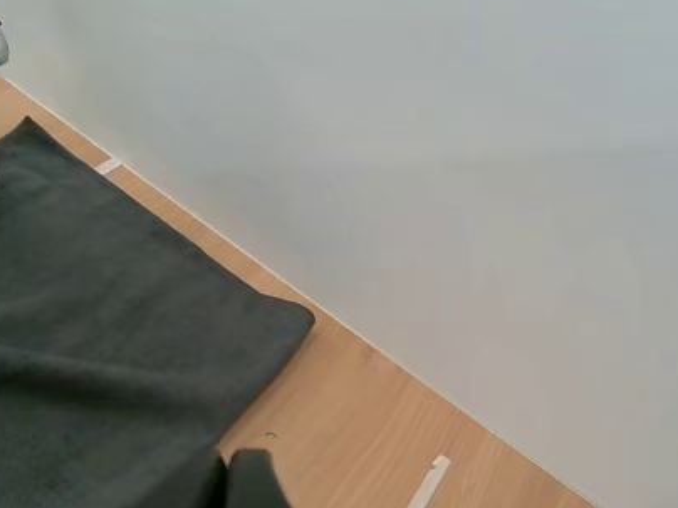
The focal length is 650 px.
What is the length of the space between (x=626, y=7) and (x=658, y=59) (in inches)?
1.38

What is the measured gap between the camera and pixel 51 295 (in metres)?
0.54

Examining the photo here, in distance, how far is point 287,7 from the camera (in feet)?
1.65

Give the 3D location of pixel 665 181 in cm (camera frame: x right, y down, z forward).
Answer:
(20.3, -4.5, 41.9)

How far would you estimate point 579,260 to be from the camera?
0.47m

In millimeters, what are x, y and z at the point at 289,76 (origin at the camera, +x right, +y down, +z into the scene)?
(-40, -142, 531)

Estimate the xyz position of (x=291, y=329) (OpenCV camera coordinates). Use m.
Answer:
(-0.044, 0.069, 0.584)

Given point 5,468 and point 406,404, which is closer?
point 5,468

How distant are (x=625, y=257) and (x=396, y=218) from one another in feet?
0.57

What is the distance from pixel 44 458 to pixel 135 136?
345mm

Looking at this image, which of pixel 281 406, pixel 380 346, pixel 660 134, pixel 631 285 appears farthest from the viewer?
pixel 380 346

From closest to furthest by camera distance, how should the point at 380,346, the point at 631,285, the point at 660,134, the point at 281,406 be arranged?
the point at 660,134 → the point at 631,285 → the point at 281,406 → the point at 380,346

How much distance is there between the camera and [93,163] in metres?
0.68

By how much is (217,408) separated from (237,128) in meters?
0.25

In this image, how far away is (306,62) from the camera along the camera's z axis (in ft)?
1.70

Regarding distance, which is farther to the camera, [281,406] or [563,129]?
[281,406]

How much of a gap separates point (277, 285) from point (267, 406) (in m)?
0.14

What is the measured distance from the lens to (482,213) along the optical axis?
498 millimetres

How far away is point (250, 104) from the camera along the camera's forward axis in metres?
0.56

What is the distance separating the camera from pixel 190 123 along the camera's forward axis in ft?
2.01

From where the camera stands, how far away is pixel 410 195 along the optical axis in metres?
0.52

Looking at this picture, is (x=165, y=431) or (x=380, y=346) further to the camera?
(x=380, y=346)

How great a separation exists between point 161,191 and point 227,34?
202 millimetres
